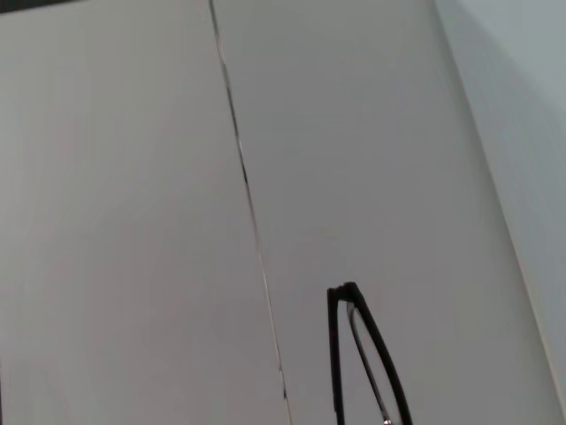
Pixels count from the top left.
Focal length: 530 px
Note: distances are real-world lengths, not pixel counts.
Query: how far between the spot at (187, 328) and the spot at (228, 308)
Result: Best guess: 60 mm.
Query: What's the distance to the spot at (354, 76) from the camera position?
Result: It's roughly 833 mm from the lens.
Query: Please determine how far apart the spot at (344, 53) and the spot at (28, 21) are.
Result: Approximately 479 mm.
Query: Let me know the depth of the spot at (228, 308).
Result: The spot at (228, 308) sits about 736 mm away.
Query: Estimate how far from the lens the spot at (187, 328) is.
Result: Depth: 724 mm.
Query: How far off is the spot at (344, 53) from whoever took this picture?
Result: Somewhere near 839 mm.
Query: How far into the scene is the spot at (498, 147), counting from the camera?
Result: The spot at (498, 147) sits about 808 mm away.
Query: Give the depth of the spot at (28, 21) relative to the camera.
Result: 811 mm, roughly.
